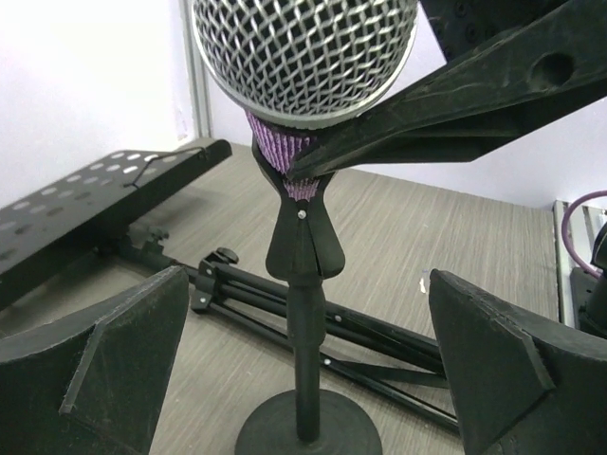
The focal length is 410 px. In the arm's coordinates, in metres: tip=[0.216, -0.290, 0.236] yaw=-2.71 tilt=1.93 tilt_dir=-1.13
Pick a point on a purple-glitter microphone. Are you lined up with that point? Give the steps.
Purple-glitter microphone: pixel (305, 57)
Where the gripper would land if lowered straight down: (308, 279)
Offset right in the picture ≈ 0.000 m
Offset up in the picture ≈ -0.021 m (measured in the arm's xy plane; from this camera angle, the point appears above the landing spot)
Picture right, in the arm's axes = (cos(yaw), sin(yaw)) = (cos(-2.71), sin(-2.71)) = (-0.908, -0.418)
Picture up, in the arm's axes = (-sin(yaw), cos(yaw)) = (0.418, -0.908)
Move = offset right × picture right + offset up × picture up = 0.000 × (-0.908, -0.418) + (-0.021) × (0.418, -0.908) = (-0.009, 0.019) m
New position = tip + move = (0.216, -0.290) + (-0.009, 0.019) = (0.207, -0.271) m
Length of the move = √((-0.009)² + 0.019²) = 0.021 m
Lined up (within 0.02 m)? 0.021 ≥ 0.02, so no
